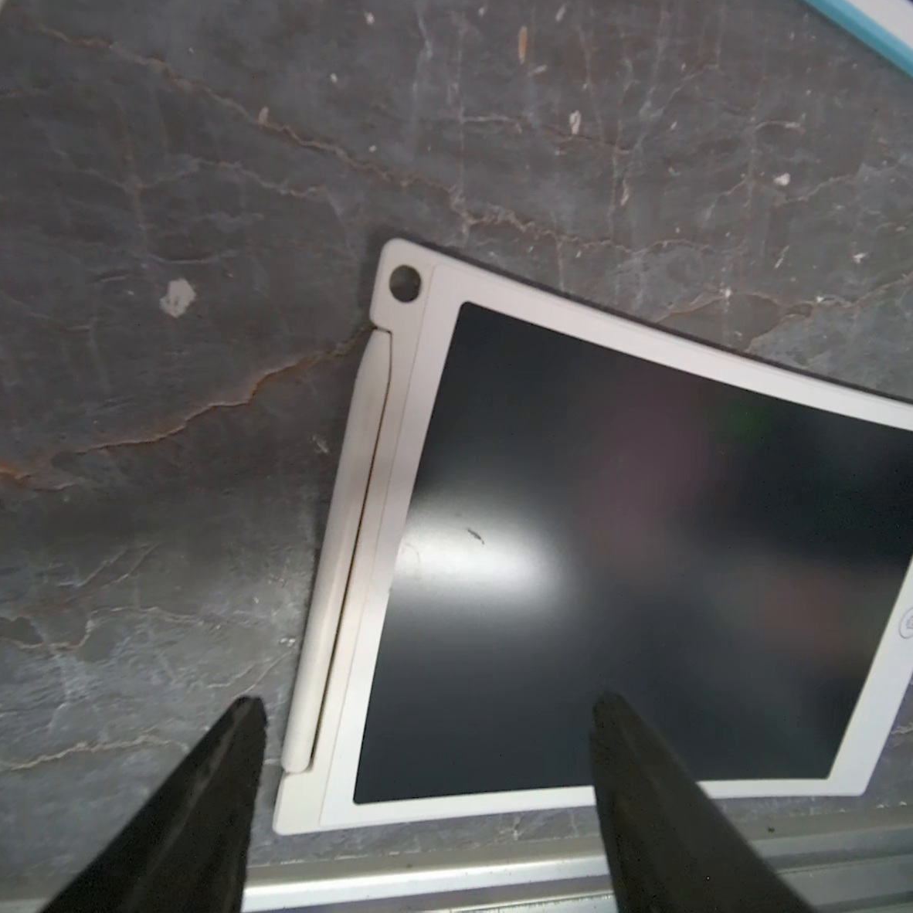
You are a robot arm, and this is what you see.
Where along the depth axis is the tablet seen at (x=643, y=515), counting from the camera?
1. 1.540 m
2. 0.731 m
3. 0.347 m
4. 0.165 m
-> 4
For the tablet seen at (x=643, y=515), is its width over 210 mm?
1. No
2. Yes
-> 1
